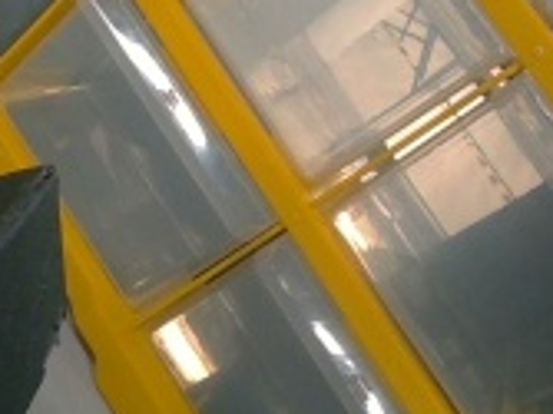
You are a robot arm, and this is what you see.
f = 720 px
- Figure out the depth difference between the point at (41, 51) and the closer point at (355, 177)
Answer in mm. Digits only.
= 38
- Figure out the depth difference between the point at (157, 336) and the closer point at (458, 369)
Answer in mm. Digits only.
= 46
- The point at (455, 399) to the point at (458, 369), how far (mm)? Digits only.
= 11
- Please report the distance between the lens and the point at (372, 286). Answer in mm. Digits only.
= 254
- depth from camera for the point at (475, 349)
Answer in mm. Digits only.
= 245
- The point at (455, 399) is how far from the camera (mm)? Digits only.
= 250
